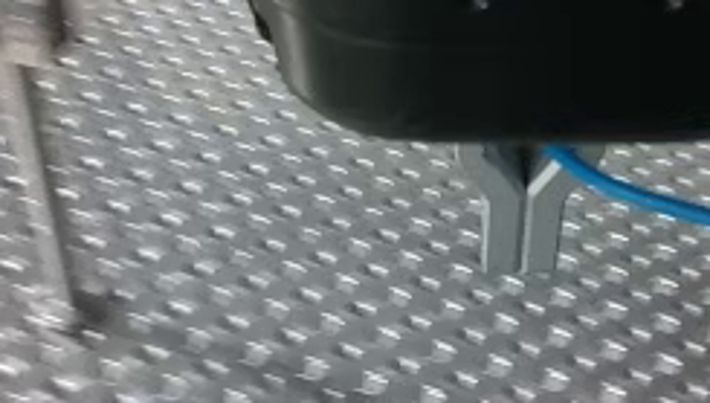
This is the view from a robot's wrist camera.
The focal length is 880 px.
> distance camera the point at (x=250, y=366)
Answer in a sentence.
The depth is 11.9 in.
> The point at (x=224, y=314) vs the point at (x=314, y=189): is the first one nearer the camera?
Yes
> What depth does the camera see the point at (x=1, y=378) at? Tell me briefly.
Maybe 11.7 in.
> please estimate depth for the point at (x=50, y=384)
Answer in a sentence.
The point at (x=50, y=384) sits about 11.6 in away.
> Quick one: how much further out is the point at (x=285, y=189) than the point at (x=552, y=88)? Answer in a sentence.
The point at (x=285, y=189) is 11.2 in farther back.
